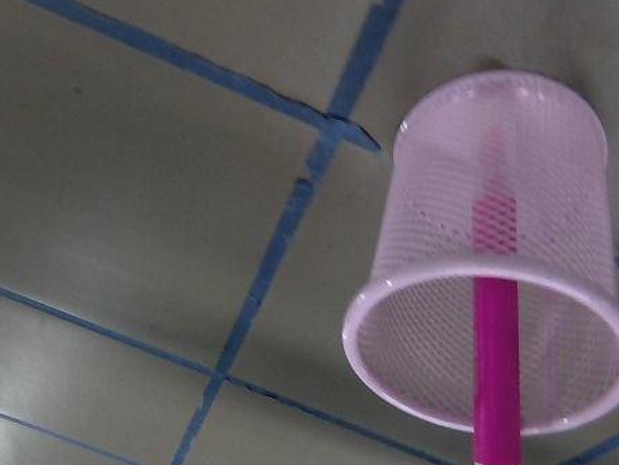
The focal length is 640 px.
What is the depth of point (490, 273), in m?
0.171
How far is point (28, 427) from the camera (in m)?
0.634
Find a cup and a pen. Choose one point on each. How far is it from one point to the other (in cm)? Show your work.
Cup: pixel (442, 165), depth ≈ 20.9 cm
Pen: pixel (493, 358), depth ≈ 20.8 cm
Gap in the image plane ≈ 6.5 cm
Depth gap = 20.9 − 20.8 = 0.1 cm
Distance = √(gap in the image plane² + depth gap²) = √(6.5² + 0.1²) = 6.5 cm
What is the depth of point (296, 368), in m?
0.423
